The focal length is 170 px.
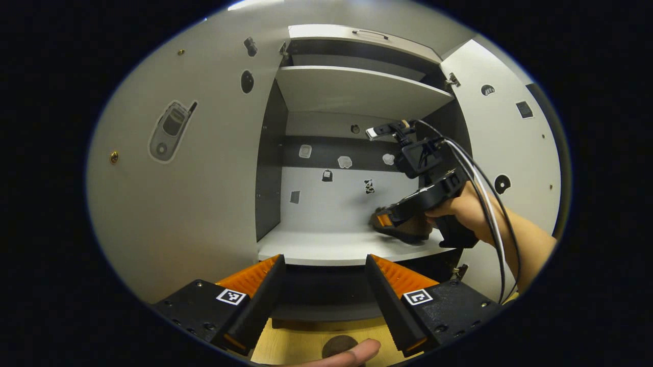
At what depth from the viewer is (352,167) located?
0.52 meters

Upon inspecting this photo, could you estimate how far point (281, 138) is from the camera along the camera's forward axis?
459 mm

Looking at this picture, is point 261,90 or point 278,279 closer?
point 278,279

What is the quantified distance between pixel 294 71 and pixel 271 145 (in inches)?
8.53

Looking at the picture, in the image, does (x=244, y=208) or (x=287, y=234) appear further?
(x=287, y=234)

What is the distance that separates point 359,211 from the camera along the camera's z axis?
52.4 centimetres

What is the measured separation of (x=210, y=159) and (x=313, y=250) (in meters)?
0.26

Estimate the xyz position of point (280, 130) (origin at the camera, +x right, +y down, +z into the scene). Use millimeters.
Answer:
(-130, -183, 434)

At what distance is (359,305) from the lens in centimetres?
31.1

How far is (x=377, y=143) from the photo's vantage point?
1.695 ft

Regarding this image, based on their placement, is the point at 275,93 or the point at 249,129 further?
the point at 275,93

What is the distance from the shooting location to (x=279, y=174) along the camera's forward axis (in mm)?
468

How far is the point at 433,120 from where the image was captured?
0.41m

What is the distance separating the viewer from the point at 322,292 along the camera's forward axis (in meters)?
0.37

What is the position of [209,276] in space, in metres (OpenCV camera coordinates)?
(-0.112, 0.099, 0.104)

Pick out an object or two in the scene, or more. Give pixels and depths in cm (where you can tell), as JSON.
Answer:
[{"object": "grey wall", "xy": [403, 21]}, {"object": "shoe", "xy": [405, 230], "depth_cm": 31.7}, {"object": "light wooden floor", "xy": [301, 340]}]

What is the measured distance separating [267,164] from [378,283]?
33.7cm

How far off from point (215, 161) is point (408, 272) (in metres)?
0.20
